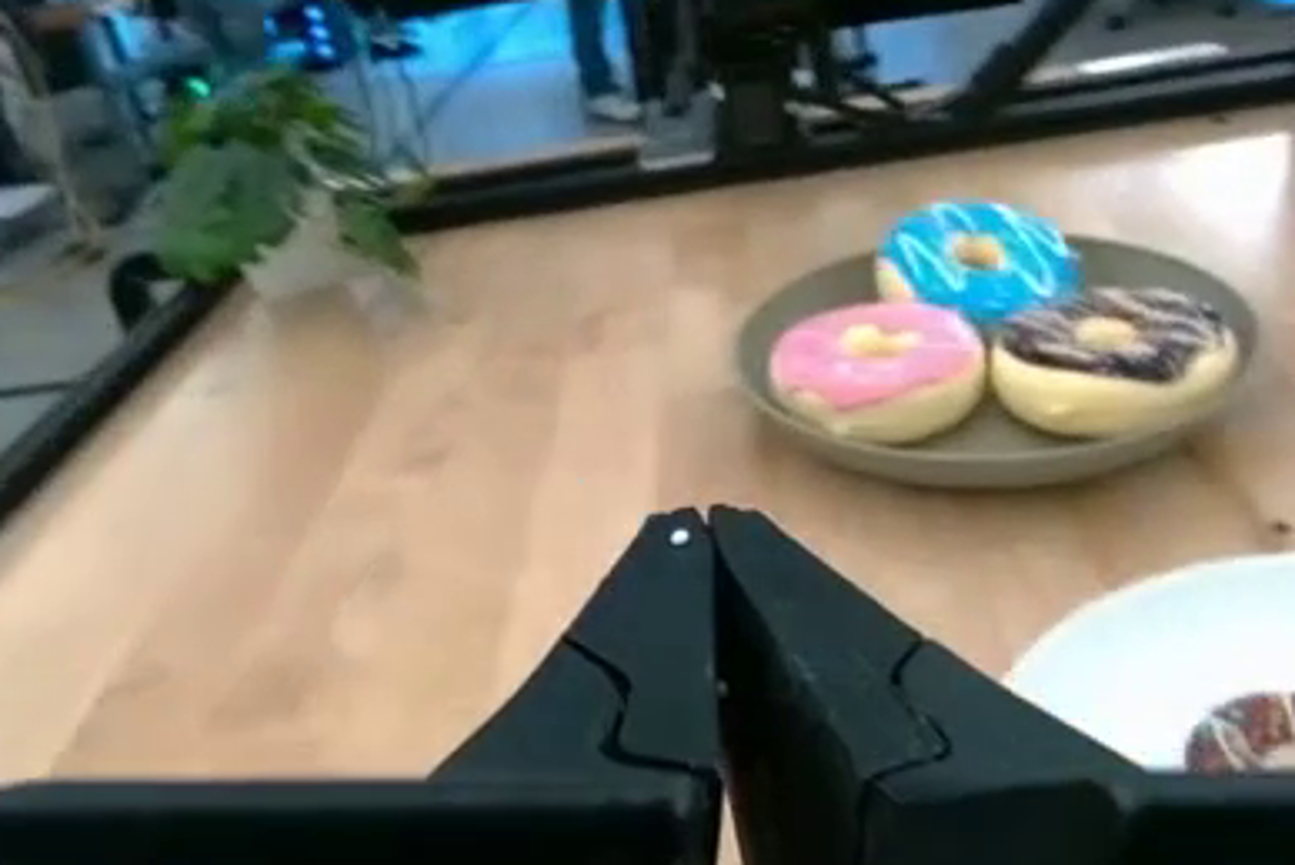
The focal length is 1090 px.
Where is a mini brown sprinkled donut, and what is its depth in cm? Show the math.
Position in the image: (1113, 355)
Edge pixels: (997, 383), (1233, 336)
Size in pixels = √((1233 − 997)² + (383 − 336)²) = 241 px
Real size ≈ 8.3 cm
Depth = focal length × real size ÷ size in pixels = 1090 × 8.3 ÷ 241 = 37.5 cm
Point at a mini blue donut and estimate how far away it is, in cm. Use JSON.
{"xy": [979, 258], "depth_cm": 48.6}
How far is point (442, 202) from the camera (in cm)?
80.4
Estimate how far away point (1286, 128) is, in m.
0.65
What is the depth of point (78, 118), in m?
4.58
